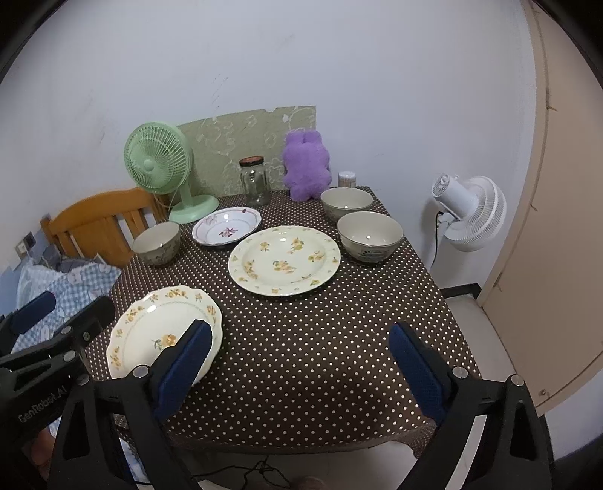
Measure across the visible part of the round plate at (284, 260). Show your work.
Real size ≈ 20.4 cm
Edges: (228, 261), (340, 261)
Size in the image = 340 - 228 = 112 px
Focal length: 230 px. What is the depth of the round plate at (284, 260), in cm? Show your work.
Distance = focal length · real size / size in the image = 230 · 20.4 / 112 = 41.9 cm
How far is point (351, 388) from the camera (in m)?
0.255
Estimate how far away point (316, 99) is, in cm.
58.3
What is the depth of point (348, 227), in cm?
45.0
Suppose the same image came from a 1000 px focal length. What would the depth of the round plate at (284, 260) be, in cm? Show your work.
Distance = focal length · real size / size in the image = 1000 · 20.4 / 112 = 182.1 cm
